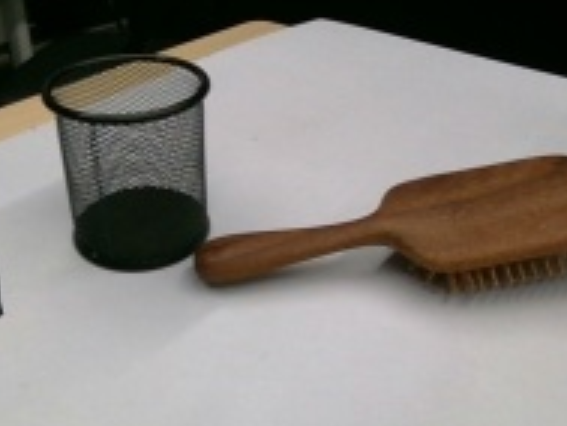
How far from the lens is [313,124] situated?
1.750 ft

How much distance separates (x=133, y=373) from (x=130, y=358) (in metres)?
0.010

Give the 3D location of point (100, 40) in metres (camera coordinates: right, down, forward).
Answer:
(-0.375, -0.354, 1.311)

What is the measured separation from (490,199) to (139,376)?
0.208 m

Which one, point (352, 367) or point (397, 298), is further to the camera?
point (397, 298)

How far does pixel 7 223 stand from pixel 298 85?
11.65 inches

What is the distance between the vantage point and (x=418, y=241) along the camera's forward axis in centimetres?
34.8

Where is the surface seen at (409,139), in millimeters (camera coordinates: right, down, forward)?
(100, -59, 516)

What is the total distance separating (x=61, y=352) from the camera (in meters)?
0.320

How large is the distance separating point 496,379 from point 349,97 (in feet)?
1.073

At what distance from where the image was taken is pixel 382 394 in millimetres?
304

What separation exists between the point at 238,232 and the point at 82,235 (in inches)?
3.70

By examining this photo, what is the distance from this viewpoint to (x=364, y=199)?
0.440 m

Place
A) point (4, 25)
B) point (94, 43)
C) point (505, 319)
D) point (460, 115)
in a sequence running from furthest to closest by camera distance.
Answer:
point (4, 25), point (94, 43), point (460, 115), point (505, 319)

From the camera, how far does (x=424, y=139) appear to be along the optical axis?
1.695 ft

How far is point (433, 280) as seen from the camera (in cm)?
37.2

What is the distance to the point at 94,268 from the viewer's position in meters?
0.374

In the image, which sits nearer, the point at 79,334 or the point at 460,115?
the point at 79,334

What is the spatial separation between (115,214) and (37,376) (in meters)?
0.092

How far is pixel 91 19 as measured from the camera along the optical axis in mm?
2620

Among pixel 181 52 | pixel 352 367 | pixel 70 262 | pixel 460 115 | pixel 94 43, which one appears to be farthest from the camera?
pixel 94 43

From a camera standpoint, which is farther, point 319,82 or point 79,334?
point 319,82

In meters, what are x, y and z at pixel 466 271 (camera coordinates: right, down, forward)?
(0.102, 0.032, 0.366)
